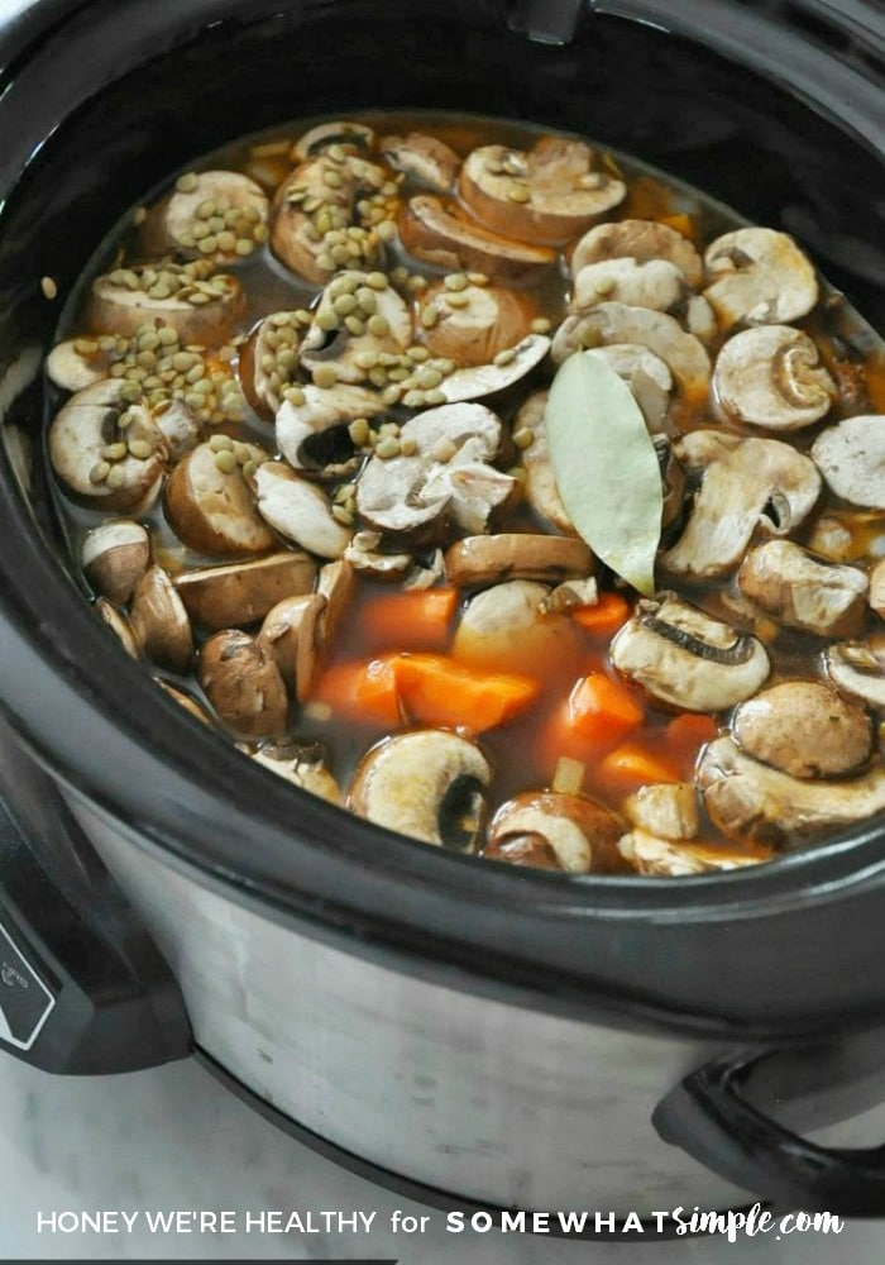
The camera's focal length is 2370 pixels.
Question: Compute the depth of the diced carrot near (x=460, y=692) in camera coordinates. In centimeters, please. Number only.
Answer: 58.2

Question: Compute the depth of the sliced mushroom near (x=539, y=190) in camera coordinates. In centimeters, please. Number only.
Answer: 68.8

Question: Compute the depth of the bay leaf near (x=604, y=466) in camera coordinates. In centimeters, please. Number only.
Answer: 60.9

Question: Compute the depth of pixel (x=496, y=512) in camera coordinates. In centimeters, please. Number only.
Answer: 60.9

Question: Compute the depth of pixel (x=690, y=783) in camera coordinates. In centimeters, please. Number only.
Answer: 57.5

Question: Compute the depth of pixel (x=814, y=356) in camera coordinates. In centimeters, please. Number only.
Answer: 65.6

